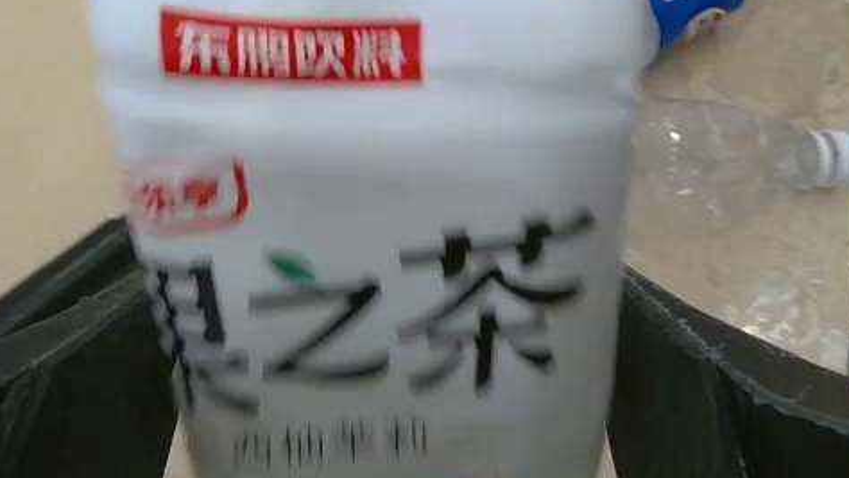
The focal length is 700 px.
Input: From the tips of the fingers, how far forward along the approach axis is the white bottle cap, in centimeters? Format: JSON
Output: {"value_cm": 15.9}
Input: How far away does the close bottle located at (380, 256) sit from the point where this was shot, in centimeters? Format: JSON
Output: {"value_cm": 8.1}
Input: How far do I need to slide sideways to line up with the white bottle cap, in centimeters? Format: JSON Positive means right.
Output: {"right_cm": 22.2}
